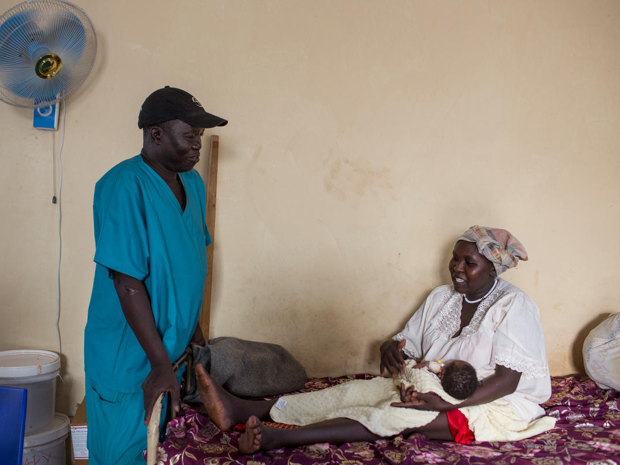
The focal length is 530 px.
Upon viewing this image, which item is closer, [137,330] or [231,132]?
[137,330]

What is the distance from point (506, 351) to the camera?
2519mm

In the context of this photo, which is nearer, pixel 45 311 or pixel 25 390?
pixel 25 390

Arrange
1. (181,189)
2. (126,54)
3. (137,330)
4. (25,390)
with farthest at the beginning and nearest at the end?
1. (126,54)
2. (181,189)
3. (137,330)
4. (25,390)

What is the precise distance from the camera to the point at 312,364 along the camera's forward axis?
133 inches

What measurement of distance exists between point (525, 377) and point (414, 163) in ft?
4.76

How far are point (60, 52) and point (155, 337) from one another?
1780 mm

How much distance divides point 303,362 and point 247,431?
4.24 ft

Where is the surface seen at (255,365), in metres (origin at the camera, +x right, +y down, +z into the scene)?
(-0.28, 0.70, 2.77)

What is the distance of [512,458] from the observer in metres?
2.20

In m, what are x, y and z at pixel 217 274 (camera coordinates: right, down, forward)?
(-0.57, 0.26, 3.23)

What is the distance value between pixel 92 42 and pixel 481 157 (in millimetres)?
2429

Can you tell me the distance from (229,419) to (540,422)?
1.49 meters

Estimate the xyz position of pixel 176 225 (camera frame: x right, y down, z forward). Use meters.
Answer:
(-0.56, -0.03, 2.24)

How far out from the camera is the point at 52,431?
2.89 m

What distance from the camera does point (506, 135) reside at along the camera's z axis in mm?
3444

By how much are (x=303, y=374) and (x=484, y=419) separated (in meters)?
1.02

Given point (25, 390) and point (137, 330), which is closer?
point (25, 390)

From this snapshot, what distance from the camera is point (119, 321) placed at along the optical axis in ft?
7.06

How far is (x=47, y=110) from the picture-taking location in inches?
120

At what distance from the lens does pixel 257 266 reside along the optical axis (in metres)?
3.26

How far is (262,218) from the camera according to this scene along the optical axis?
3.24m

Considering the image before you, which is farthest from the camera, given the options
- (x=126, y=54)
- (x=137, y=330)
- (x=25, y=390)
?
(x=126, y=54)
